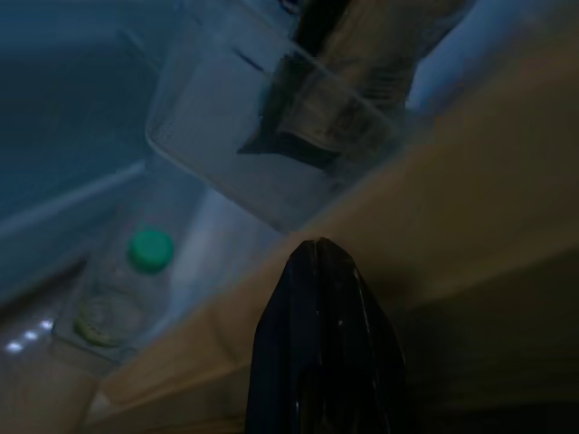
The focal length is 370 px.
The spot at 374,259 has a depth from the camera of 0.091 m.
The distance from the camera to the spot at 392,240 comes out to 0.088 m.
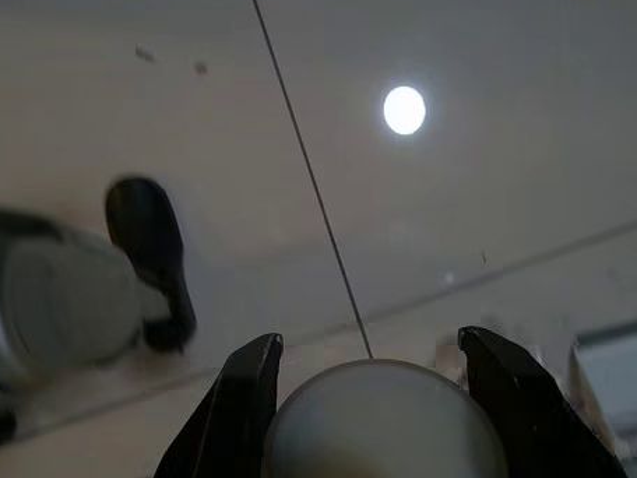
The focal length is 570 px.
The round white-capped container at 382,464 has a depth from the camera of 0.077 m.
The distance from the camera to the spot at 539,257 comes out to 0.598 m.
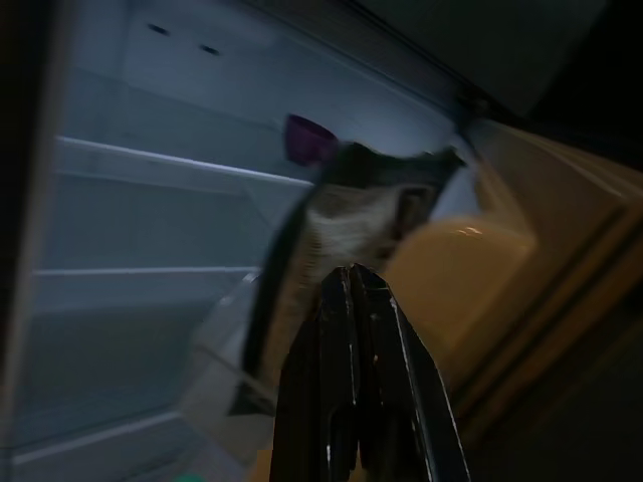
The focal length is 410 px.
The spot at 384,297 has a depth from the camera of 0.085 m.
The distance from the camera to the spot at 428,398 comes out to 0.069 m.
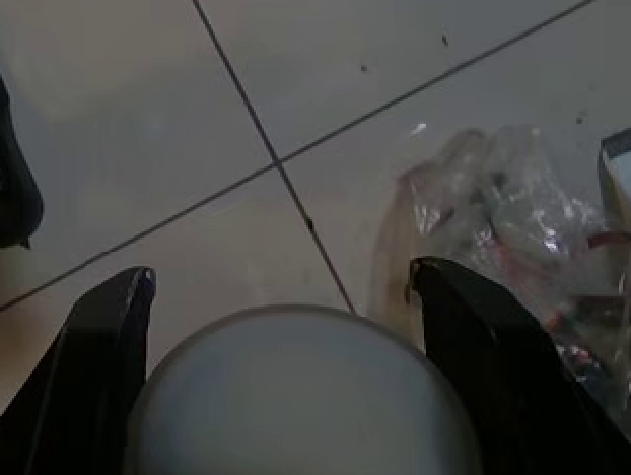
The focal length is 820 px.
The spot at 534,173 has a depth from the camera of 0.586 m.
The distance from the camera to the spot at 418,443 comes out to 0.086 m.
